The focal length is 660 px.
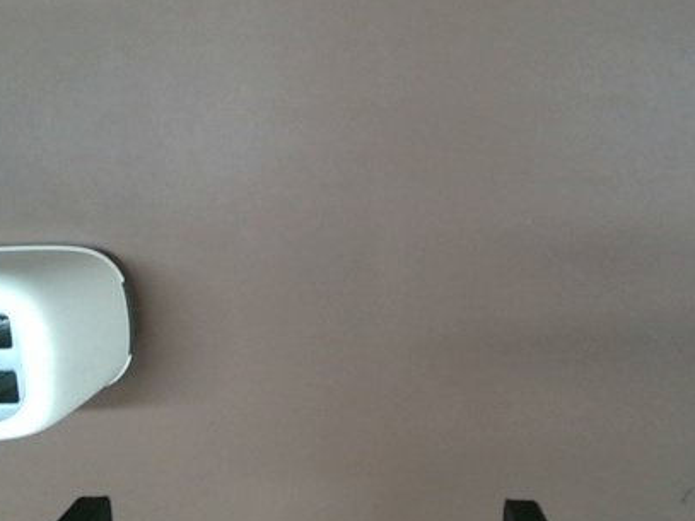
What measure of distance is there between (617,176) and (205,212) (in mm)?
379

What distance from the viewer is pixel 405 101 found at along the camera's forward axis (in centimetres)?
60.1

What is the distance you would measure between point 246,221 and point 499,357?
0.271 meters

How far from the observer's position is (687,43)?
1.929 feet

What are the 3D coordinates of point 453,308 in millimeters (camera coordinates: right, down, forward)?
(100, 45, 623)

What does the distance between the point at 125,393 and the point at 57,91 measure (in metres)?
0.291

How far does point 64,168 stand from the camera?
24.30 inches

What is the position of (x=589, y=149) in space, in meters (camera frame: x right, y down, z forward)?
(0.219, -0.100, 0.601)

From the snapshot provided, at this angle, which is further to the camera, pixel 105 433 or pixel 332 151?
pixel 105 433

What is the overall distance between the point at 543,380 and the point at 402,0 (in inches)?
14.66

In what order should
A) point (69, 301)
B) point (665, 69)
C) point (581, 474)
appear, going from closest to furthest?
point (69, 301), point (665, 69), point (581, 474)

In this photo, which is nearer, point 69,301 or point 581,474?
point 69,301

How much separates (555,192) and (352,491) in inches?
13.71

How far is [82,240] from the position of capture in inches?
24.63

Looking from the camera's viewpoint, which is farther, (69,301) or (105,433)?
(105,433)

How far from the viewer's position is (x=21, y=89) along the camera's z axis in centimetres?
60.9

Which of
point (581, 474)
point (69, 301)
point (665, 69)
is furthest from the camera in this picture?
point (581, 474)

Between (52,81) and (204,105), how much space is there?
14.1 cm

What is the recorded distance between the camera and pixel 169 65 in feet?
1.979

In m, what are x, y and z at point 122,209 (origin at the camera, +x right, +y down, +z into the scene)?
(-0.211, -0.047, 0.621)

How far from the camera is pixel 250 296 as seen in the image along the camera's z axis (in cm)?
62.7

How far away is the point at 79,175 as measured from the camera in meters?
0.618

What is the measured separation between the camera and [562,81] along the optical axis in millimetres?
595
